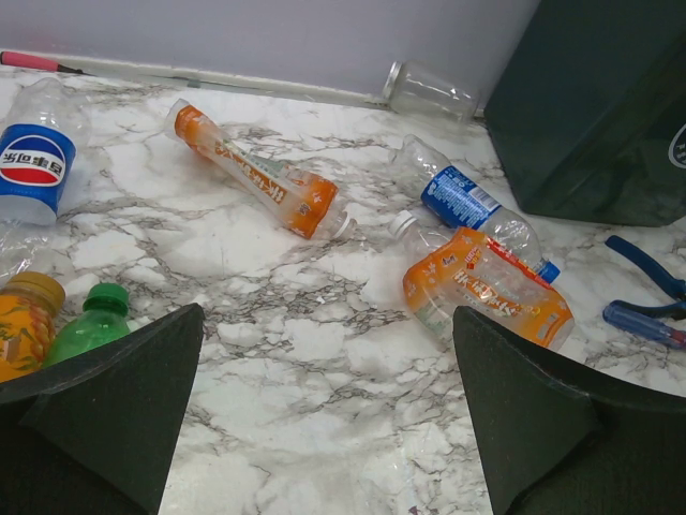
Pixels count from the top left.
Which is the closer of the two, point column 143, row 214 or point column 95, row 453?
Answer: point column 95, row 453
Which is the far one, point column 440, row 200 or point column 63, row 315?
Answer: point column 440, row 200
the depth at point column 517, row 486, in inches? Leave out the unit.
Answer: 3.7
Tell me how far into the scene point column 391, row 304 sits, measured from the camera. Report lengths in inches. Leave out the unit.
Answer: 16.9
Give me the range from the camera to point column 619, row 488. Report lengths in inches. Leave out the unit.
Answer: 2.5
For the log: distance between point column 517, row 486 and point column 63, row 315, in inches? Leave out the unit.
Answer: 14.5
